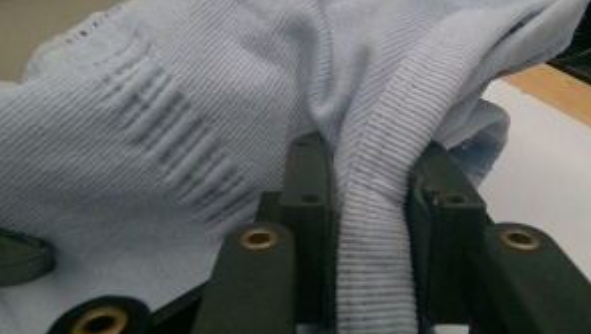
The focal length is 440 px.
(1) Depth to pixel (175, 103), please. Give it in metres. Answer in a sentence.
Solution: Pixel (175, 103) lies at roughly 0.096 metres from the camera.
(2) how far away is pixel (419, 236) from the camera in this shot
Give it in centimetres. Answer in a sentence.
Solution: Seen from the camera, pixel (419, 236) lies at a depth of 8.0 centimetres.
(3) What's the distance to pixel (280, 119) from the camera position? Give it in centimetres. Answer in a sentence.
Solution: The range from the camera to pixel (280, 119) is 10.6 centimetres.
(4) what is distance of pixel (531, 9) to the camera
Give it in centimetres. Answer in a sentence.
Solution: From where the picture was taken, pixel (531, 9) is about 9.6 centimetres away.
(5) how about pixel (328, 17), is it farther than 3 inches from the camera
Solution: Yes.
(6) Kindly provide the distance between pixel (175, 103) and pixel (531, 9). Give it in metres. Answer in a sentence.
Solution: Going straight from pixel (175, 103) to pixel (531, 9) covers 0.084 metres.
